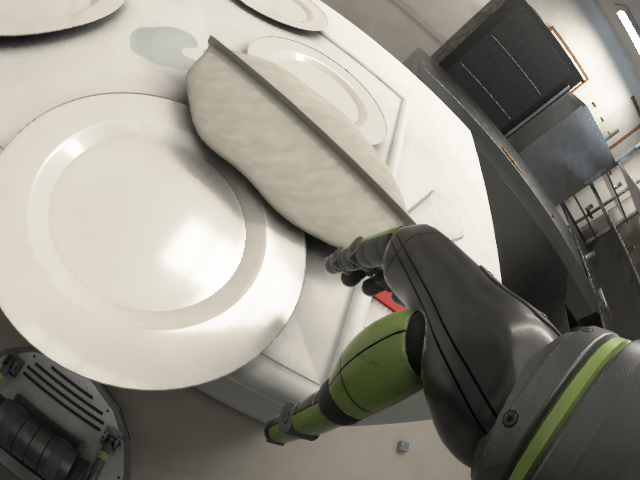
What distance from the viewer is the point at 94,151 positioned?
21.6 centimetres

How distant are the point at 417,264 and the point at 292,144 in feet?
0.78

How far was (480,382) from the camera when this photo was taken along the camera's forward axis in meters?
0.06

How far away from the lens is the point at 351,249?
0.18 metres

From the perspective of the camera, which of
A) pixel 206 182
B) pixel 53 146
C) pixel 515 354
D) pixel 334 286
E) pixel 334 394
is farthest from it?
pixel 334 286

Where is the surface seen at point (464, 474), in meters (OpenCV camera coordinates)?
(0.905, 1.469, 1.453)

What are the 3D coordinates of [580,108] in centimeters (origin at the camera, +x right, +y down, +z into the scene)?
(242.5, -122.4, 205.8)

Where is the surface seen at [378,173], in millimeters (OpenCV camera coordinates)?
(72, -81, 377)

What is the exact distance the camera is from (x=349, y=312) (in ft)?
0.99

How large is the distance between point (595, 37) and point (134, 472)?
211.42 inches

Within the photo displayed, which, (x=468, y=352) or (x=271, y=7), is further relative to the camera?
(x=271, y=7)

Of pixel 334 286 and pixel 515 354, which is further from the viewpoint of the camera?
pixel 334 286

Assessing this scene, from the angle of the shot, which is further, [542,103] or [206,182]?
[542,103]

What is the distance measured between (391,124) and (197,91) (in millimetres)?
437

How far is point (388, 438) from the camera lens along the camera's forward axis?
52.17 inches

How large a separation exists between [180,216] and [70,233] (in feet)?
0.30

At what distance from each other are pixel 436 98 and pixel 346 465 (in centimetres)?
161.5

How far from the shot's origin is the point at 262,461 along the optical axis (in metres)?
0.98

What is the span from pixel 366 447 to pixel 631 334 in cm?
320.7

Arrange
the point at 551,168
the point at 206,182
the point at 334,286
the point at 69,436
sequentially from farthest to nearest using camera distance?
the point at 551,168 > the point at 69,436 > the point at 334,286 > the point at 206,182

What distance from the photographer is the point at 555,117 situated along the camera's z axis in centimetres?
232.5

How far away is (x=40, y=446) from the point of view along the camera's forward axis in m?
0.39

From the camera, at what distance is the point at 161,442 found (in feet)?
2.69
